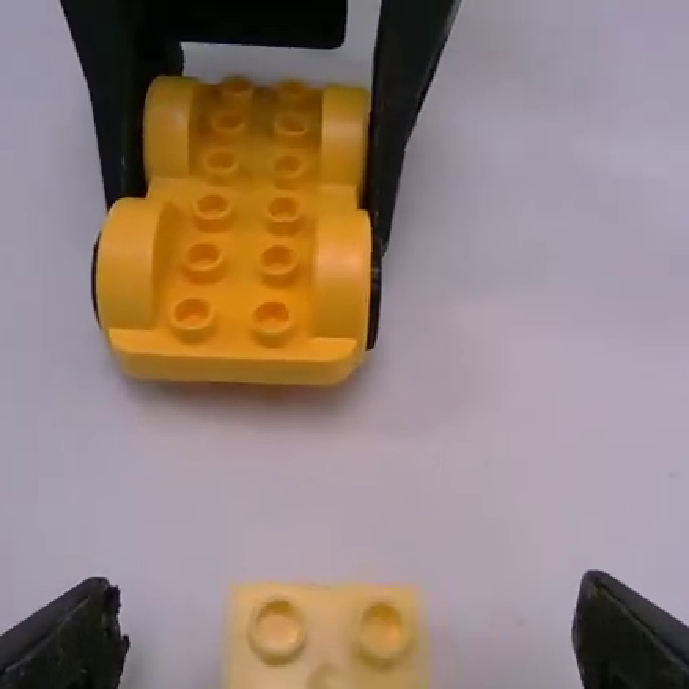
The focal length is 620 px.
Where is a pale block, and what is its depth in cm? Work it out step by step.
Pixel: (327, 669)
Endpoints: (224, 668), (427, 668)
Apparent size = 427 - 224 = 203 px
Actual size: about 3.1 cm
Distance from the camera = focal length * actual size / apparent size = 620 * 3.1 / 203 = 9.5 cm
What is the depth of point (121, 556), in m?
0.120
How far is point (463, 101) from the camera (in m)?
0.233
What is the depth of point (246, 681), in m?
0.091
